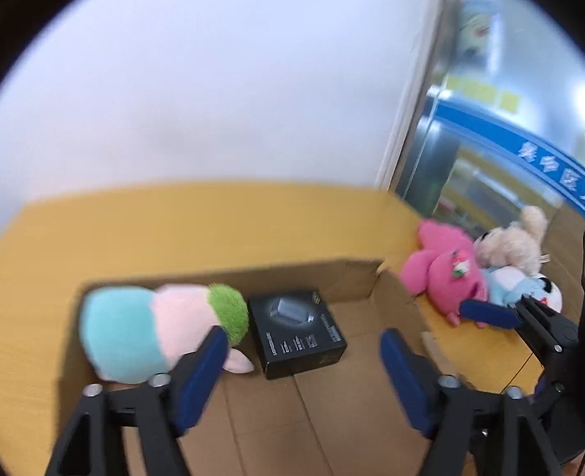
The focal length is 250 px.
> distance camera pixel (218, 418)
Measure in centimeters.
21.3
> Who is nearer to the camera, pixel (286, 281) or pixel (430, 202)?
pixel (286, 281)
> Estimate the distance between the camera and pixel (103, 168). Measure in centimeters.
57.4
> Report the depth value at pixel (460, 87). Measure in centimeters.
63.1
